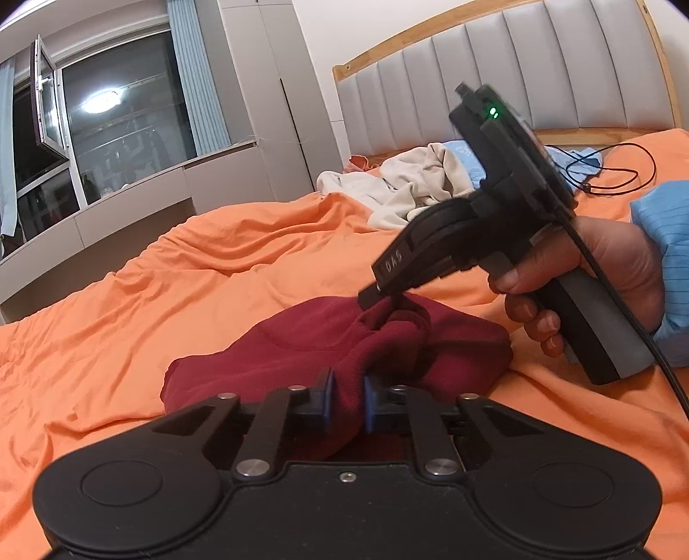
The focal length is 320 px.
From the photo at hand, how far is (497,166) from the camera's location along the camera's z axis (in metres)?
0.130

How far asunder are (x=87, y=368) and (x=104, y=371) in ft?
0.262

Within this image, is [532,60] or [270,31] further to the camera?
[270,31]

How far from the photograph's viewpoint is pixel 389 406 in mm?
99

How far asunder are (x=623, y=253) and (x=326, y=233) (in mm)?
703

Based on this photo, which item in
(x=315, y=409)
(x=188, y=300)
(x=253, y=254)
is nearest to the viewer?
(x=315, y=409)

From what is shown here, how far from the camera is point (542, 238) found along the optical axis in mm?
144

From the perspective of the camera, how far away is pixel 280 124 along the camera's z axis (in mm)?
1741

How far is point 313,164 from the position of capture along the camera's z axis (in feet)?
6.317

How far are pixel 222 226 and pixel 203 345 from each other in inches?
18.58

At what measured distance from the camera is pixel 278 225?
817mm

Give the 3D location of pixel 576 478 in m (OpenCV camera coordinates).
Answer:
(0.048, 0.038, 0.047)

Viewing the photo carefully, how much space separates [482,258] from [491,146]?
0.069 metres

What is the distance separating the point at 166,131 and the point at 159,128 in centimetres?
6.2

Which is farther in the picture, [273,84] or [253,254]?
[273,84]

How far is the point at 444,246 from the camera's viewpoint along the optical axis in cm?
16.0

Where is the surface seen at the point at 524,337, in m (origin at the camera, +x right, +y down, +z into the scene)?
(0.127, 0.030, 0.208)

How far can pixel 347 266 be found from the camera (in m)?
0.471

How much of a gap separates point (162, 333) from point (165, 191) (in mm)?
1304

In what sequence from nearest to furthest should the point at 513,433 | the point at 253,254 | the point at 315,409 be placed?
the point at 513,433, the point at 315,409, the point at 253,254

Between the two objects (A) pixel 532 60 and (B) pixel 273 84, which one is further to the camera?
(B) pixel 273 84

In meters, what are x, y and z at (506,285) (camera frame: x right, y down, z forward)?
(0.083, -0.005, 0.155)

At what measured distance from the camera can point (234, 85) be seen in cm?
159.3
